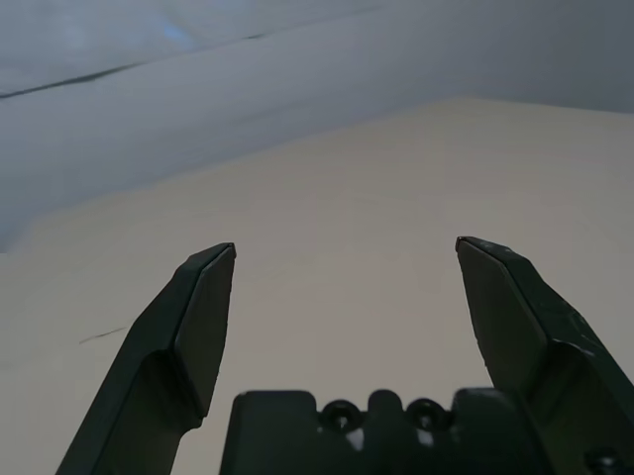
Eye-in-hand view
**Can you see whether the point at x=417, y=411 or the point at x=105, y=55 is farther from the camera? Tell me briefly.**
the point at x=105, y=55

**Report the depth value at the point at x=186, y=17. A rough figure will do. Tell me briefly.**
Estimated at 82 cm.

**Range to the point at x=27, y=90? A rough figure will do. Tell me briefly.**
Around 77 cm.

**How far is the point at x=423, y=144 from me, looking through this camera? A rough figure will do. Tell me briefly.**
Roughly 78 cm from the viewpoint.

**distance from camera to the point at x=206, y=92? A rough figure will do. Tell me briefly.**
Somewhere near 88 cm.

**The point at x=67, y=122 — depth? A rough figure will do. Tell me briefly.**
Looks like 81 cm.

